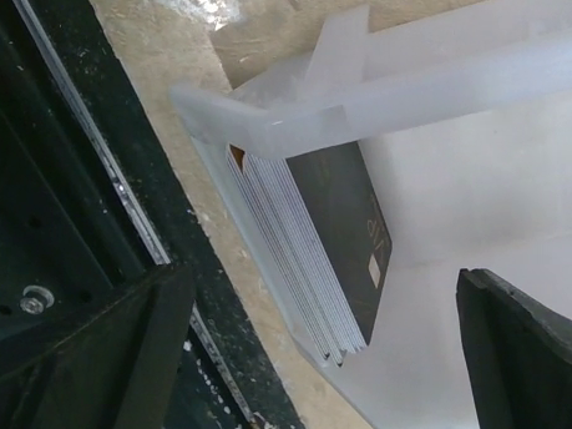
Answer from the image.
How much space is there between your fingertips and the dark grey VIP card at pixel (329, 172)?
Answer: 0.037 metres.
